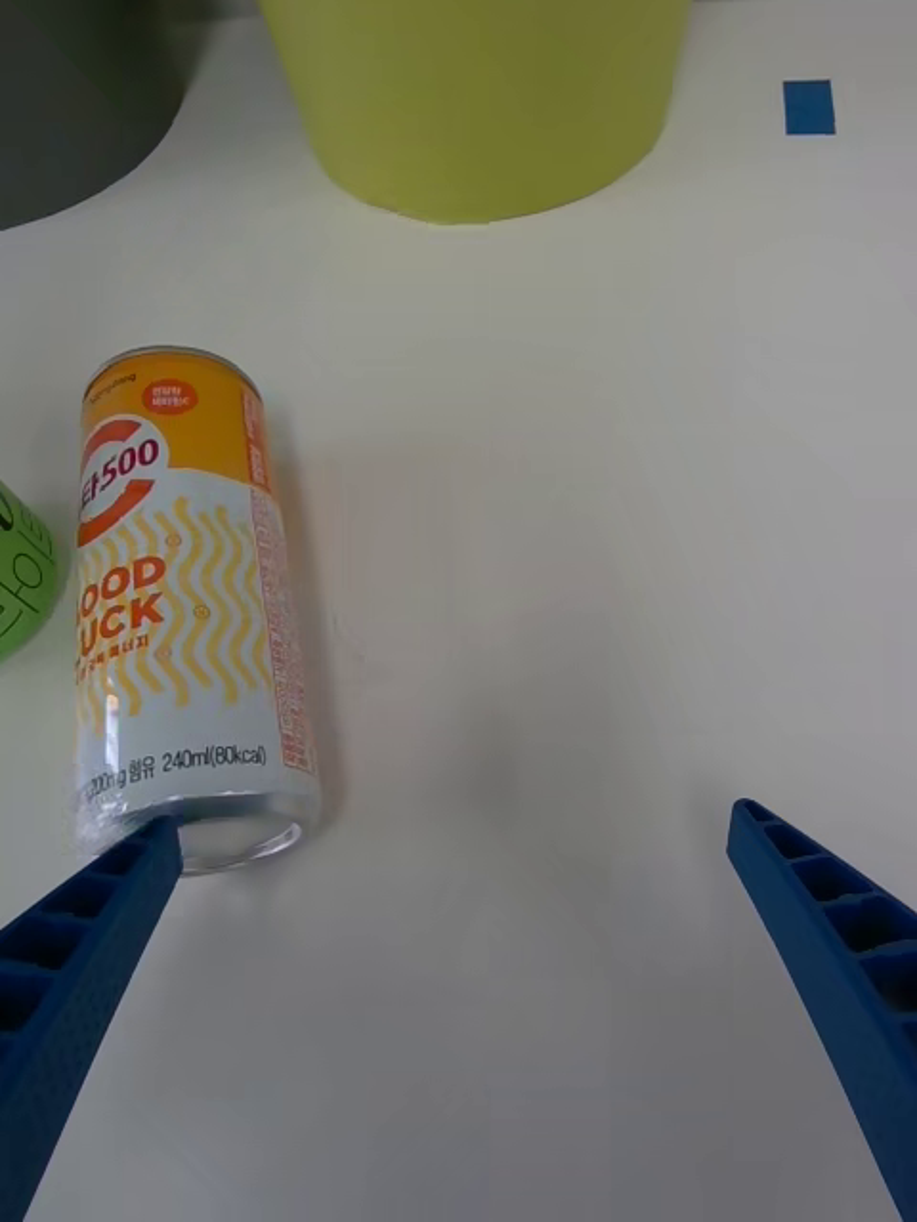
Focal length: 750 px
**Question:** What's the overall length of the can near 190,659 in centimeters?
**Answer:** 13.8 cm

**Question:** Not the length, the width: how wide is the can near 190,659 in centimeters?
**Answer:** 5.0 cm

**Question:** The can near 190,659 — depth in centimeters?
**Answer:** 16.0 cm

